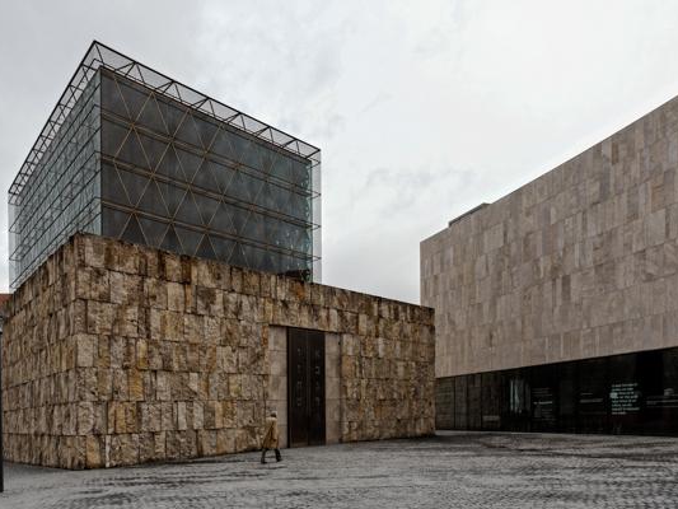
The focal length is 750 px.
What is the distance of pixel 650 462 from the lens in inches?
745

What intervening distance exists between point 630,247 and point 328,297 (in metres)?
14.1

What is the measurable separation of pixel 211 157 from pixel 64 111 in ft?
27.7

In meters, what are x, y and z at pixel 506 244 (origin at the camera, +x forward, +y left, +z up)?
(43.67, -9.73, 0.55)

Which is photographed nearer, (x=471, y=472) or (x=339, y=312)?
(x=471, y=472)

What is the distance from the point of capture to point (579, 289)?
37342 millimetres

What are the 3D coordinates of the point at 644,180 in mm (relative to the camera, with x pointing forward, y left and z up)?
(33448, -13528, 3298)

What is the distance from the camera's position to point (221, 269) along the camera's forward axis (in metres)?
26.3

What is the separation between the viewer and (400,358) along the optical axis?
34.6 meters

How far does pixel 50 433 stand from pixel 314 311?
11.0m

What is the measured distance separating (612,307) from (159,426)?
71.7ft

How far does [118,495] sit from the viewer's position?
14.4 meters

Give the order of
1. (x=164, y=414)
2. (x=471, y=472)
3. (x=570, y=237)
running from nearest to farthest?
(x=471, y=472), (x=164, y=414), (x=570, y=237)

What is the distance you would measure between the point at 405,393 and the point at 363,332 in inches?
167

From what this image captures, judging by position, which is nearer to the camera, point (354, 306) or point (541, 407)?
point (354, 306)

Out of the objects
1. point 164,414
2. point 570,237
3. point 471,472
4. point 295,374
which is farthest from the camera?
point 570,237

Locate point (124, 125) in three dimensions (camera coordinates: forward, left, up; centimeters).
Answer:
(3608, 1033, 620)

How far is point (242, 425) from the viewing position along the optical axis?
2610 cm

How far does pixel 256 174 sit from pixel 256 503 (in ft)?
104

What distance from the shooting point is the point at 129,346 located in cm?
2303

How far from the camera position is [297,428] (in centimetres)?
2866

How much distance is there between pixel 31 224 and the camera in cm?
4963
